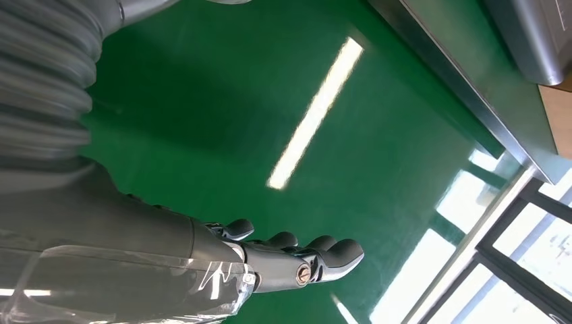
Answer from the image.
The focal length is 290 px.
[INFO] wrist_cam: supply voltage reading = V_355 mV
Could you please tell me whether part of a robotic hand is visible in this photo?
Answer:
Yes, it is visible.
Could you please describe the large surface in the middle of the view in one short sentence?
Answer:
It is a smooth, glossy green surface.
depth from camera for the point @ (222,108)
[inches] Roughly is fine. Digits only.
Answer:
9
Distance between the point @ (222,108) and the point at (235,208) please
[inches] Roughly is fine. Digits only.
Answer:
4
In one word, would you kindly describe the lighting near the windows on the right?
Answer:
Bright
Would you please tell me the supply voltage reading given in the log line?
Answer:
The supply voltage reading is V_355 mV.
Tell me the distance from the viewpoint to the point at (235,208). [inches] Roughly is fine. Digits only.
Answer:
10
